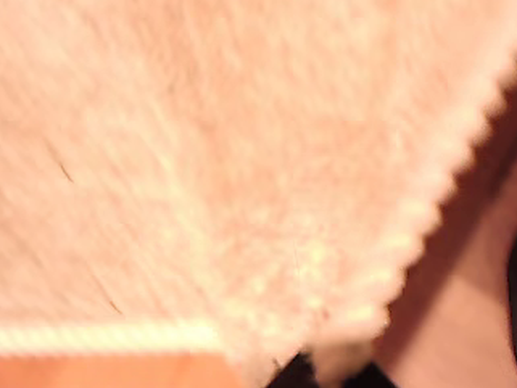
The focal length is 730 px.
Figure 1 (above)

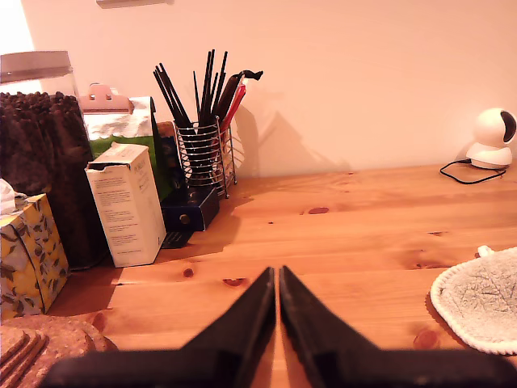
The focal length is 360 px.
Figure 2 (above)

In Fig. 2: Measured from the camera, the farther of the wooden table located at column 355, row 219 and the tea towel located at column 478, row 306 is the wooden table.
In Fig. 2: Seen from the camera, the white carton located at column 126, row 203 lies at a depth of 47.5 centimetres.
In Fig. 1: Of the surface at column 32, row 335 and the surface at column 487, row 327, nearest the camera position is the surface at column 32, row 335.
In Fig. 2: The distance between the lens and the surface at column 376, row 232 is 56.2 centimetres.
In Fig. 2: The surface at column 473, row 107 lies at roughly 77.0 centimetres from the camera.
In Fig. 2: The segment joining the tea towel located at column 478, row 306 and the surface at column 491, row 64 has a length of 57.9 centimetres.
